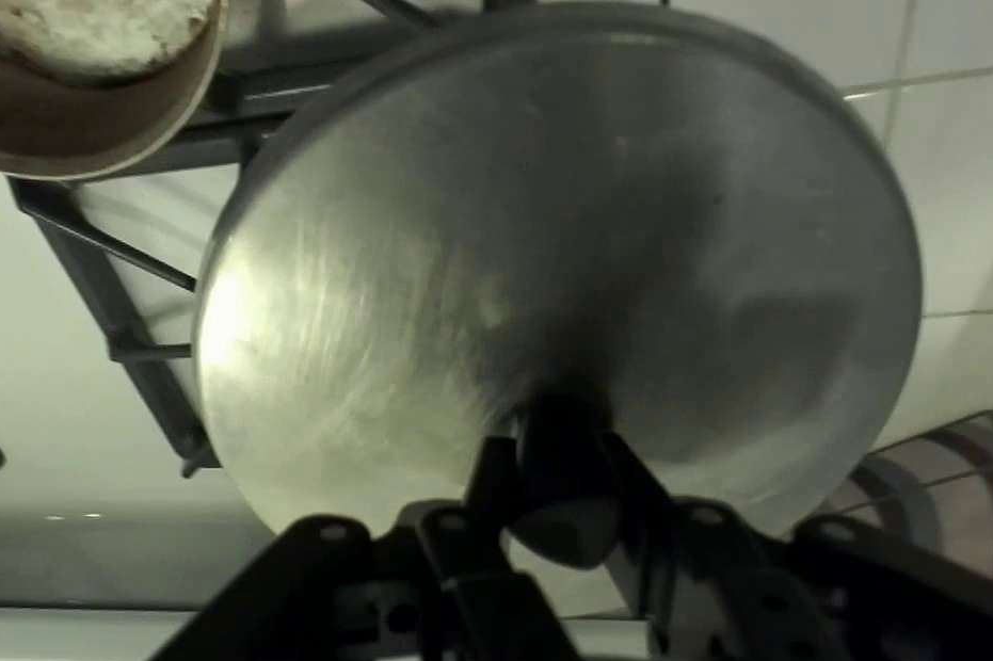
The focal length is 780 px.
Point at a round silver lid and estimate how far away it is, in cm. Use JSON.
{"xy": [579, 209], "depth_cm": 14.0}
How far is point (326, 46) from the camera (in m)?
0.333
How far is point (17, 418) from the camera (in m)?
0.535
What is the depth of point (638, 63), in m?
0.124
